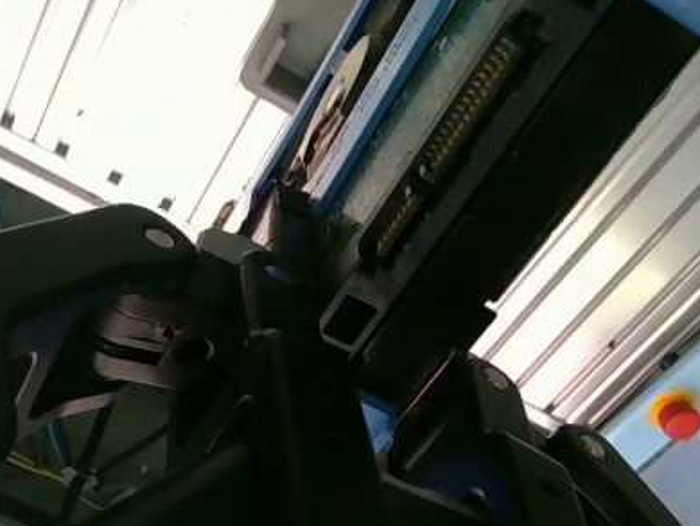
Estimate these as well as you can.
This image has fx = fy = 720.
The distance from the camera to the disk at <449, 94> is 0.120 m.
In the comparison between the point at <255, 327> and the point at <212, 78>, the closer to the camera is the point at <255, 327>.
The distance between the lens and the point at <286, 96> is 0.447 m.
